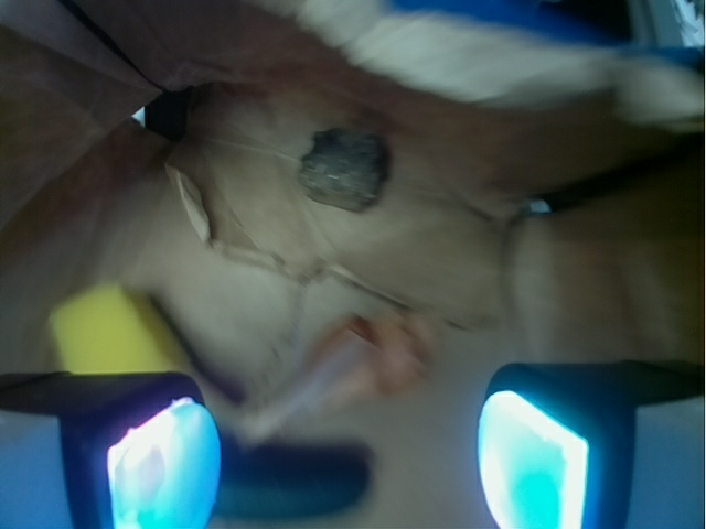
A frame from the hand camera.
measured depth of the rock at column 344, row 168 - 14.0 cm
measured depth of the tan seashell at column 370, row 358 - 12.2 cm
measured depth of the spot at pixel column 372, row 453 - 13.9 cm
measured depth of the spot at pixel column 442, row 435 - 14.2 cm
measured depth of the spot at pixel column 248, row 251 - 14.4 cm
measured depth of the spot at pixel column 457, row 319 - 14.9 cm
